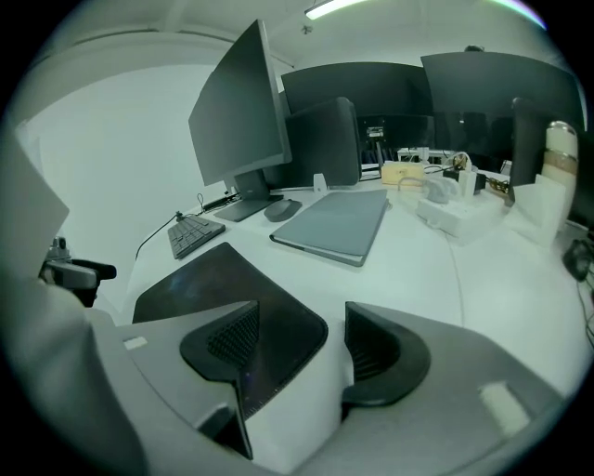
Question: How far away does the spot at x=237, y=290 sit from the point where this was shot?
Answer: 5.7 in

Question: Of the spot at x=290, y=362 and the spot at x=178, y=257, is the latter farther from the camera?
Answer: yes

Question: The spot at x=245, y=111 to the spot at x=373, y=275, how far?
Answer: 13.9 in

